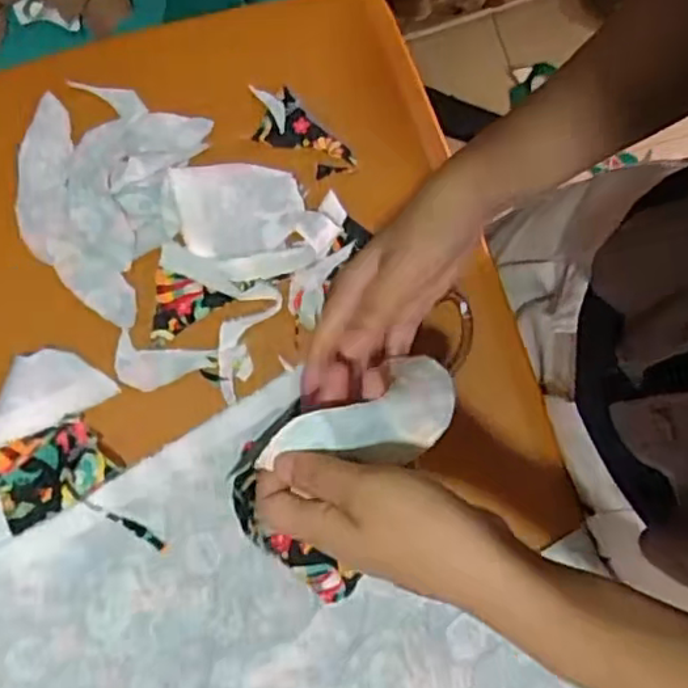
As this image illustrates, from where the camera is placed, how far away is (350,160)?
1.881 ft

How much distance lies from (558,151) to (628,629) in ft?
0.778

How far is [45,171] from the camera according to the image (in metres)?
0.577

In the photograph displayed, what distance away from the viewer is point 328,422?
1.201 feet

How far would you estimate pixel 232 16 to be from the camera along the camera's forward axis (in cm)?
59.5

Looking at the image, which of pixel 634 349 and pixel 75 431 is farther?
pixel 75 431

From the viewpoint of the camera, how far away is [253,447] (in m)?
0.544

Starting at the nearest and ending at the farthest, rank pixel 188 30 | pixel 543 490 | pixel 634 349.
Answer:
1. pixel 634 349
2. pixel 543 490
3. pixel 188 30

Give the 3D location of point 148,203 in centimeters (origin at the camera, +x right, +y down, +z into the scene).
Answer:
(-14.9, -10.8, 57.5)

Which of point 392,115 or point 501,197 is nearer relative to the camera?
point 501,197

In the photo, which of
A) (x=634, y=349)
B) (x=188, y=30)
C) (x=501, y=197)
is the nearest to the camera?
(x=634, y=349)

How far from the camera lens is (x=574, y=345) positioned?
18.22 inches

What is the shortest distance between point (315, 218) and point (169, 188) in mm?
110

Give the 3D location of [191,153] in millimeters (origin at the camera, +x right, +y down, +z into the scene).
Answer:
(-117, -147, 577)

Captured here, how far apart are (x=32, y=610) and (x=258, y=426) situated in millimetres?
192

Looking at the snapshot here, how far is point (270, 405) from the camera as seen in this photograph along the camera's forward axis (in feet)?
1.809

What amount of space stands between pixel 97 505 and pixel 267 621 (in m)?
0.142

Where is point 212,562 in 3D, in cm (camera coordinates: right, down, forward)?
(-8.9, 14.8, 53.9)

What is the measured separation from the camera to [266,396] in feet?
1.812

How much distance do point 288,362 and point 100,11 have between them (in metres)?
0.406

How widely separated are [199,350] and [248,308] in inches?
1.83

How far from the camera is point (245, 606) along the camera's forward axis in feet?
1.743

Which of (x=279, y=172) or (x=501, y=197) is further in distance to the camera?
(x=279, y=172)
